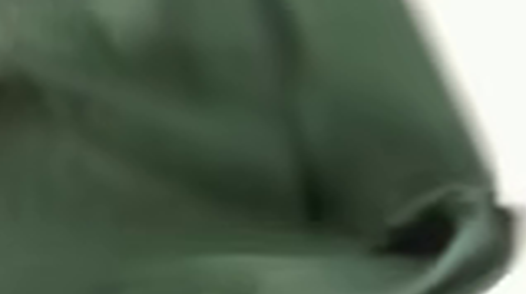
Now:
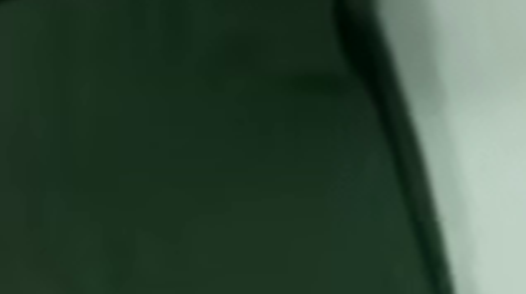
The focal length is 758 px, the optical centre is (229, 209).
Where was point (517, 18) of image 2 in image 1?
out of view
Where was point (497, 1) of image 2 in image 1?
out of view
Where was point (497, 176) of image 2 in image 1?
out of view
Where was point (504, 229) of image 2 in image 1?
out of view
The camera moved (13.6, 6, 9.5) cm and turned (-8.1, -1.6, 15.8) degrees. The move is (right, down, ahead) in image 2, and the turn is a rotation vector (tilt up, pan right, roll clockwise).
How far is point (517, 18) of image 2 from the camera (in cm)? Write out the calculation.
Same point in image 1: out of view, so can't triangulate
Depth by eye ~ 20.3 cm
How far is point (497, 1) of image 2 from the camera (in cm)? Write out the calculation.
Same point in image 1: out of view, so can't triangulate
Depth by eye ~ 20.4 cm
